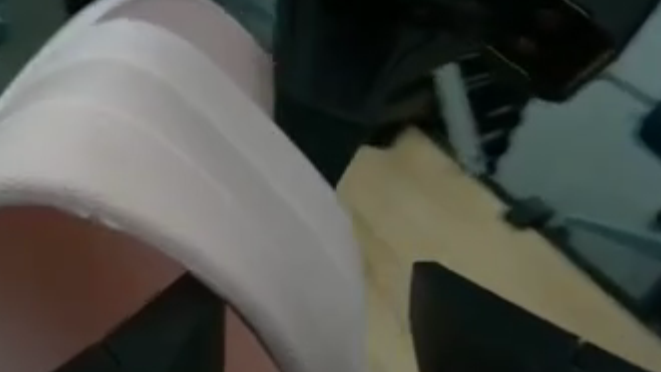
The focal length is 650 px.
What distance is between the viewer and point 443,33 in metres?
0.198

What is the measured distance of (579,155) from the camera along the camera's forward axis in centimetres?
227.9

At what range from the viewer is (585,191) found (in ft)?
6.991

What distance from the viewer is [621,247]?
6.411 ft

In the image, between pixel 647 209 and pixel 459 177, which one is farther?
pixel 647 209

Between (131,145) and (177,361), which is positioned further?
(131,145)

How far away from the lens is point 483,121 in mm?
872

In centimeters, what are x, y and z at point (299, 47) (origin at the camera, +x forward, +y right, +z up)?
(19.4, -1.0, 4.1)

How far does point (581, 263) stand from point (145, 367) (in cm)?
65.8

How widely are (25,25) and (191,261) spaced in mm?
2437

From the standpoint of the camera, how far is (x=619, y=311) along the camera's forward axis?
62.7 centimetres

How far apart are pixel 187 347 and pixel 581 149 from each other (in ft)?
7.864

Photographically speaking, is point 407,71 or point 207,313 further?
point 407,71

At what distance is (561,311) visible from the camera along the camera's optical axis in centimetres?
61.7

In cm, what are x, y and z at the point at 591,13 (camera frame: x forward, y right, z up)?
(21.9, 8.3, 5.6)

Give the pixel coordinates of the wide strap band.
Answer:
(197, 183)

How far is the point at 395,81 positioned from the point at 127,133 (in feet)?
0.345

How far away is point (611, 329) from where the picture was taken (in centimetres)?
61.0
